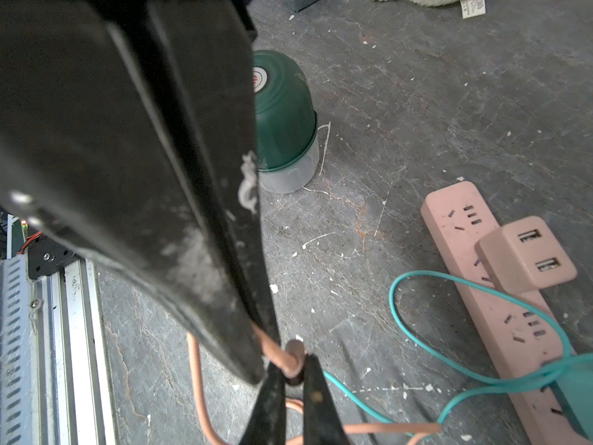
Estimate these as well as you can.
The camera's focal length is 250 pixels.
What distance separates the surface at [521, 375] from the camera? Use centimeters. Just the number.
17.3
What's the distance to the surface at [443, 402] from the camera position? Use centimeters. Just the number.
19.9
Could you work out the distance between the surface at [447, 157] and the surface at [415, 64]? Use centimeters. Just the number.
12.8
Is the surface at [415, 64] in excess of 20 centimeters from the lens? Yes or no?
Yes
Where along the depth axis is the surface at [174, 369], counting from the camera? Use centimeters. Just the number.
25.1
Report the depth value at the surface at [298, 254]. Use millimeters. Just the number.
262
